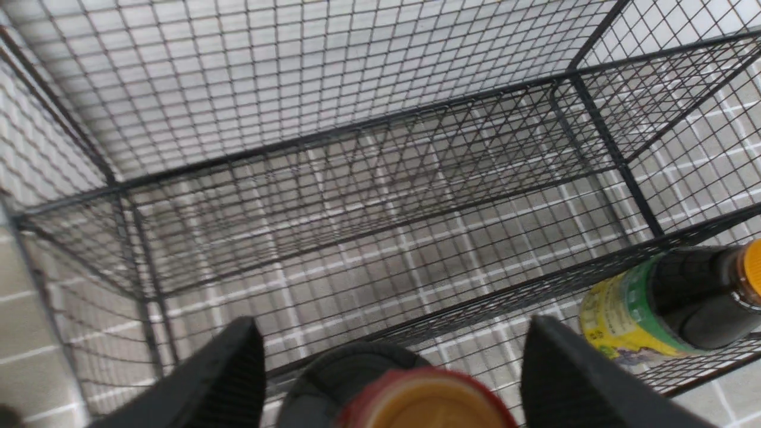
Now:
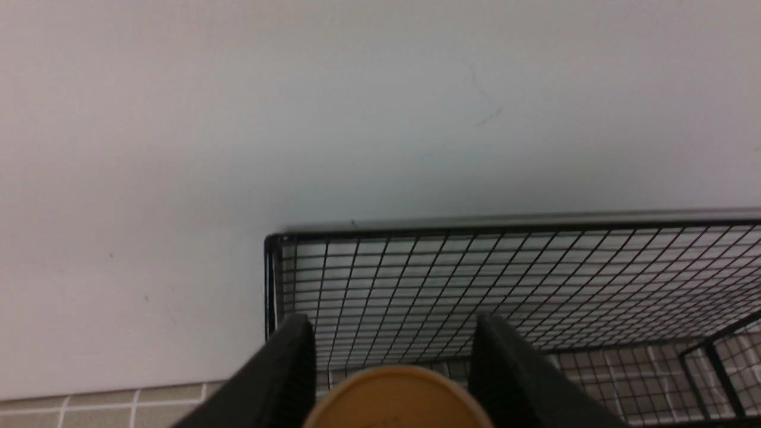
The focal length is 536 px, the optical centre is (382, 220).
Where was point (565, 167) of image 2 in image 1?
out of view
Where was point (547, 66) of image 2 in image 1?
out of view
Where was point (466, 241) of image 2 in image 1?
out of view
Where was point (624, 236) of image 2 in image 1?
out of view
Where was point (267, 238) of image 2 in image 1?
out of view
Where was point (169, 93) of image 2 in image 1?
out of view
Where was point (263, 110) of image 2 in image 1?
out of view
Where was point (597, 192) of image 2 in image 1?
out of view
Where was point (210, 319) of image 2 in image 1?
out of view
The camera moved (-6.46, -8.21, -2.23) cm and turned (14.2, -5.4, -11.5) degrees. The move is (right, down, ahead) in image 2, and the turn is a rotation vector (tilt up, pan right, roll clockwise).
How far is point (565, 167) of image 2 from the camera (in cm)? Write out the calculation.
Match in image 1: out of view, so can't triangulate
Depth by eye ≈ 21.8 cm
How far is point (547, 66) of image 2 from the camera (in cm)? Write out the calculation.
Match in image 1: out of view, so can't triangulate
Depth by eye ≈ 16.3 cm
